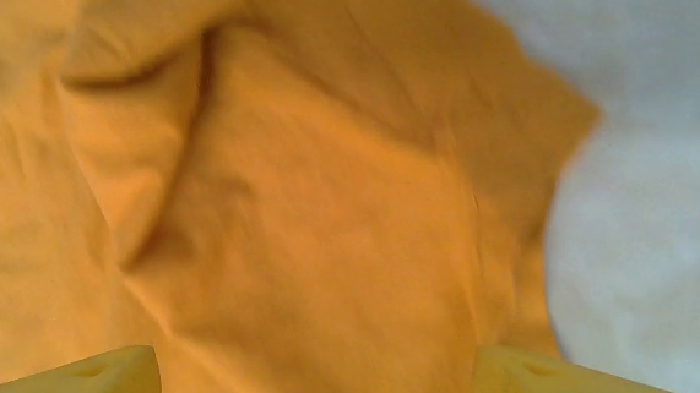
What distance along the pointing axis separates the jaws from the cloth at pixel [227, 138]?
0.107m or so.
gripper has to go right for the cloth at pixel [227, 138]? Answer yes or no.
no
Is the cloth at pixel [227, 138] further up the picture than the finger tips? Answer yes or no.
Yes.
